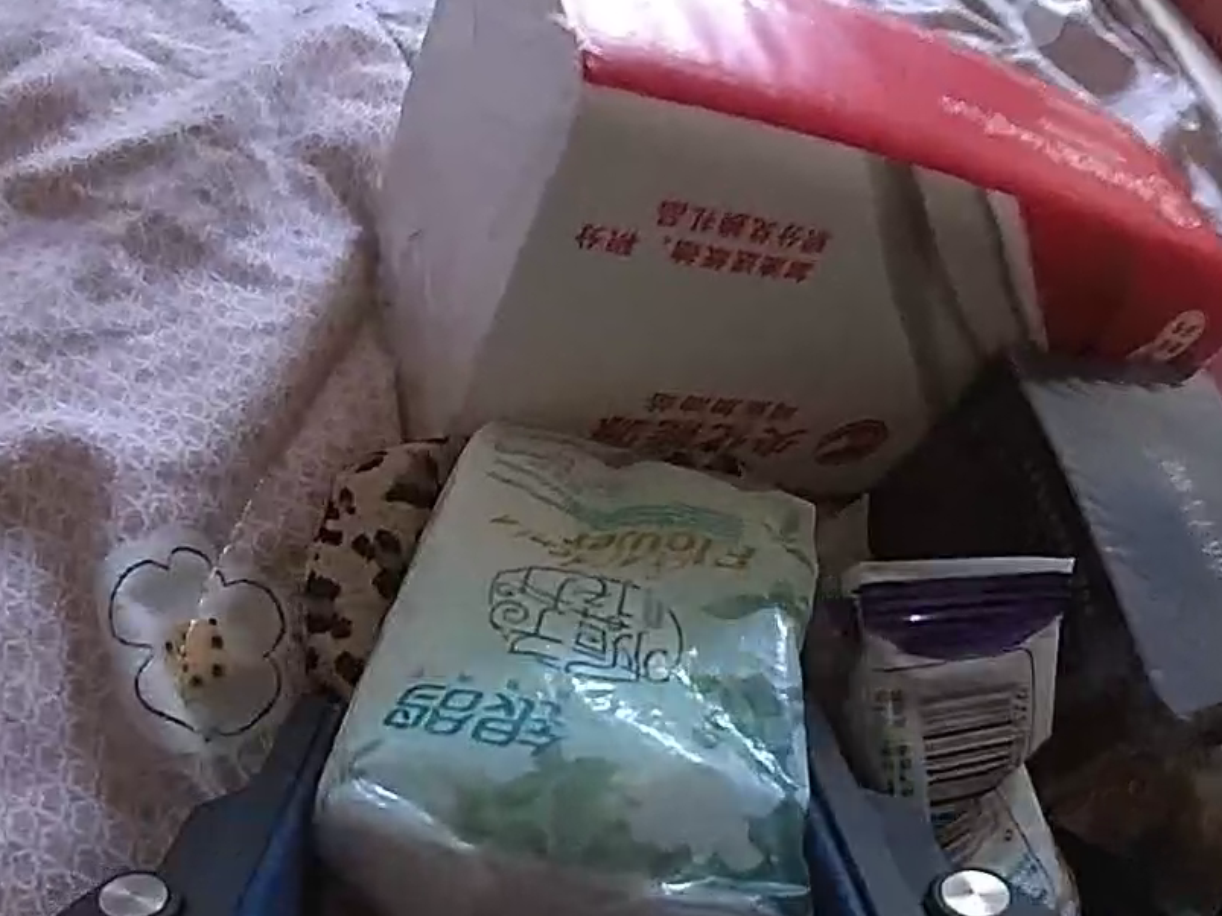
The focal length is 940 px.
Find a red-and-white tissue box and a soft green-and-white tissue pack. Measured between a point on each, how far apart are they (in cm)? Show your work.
Red-and-white tissue box: at (690, 203), depth ≈ 11.9 cm
Soft green-and-white tissue pack: at (563, 779), depth ≈ 9.1 cm
Difference in the image plane ≈ 6.9 cm
Depth difference = 11.9 - 9.1 = 2.8 cm
Distance = √(difference in the image plane² + depth difference²) = √(6.9² + 2.8²) = 7.4 cm
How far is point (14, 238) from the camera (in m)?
0.146
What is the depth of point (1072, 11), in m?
0.435
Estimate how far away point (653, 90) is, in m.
0.109
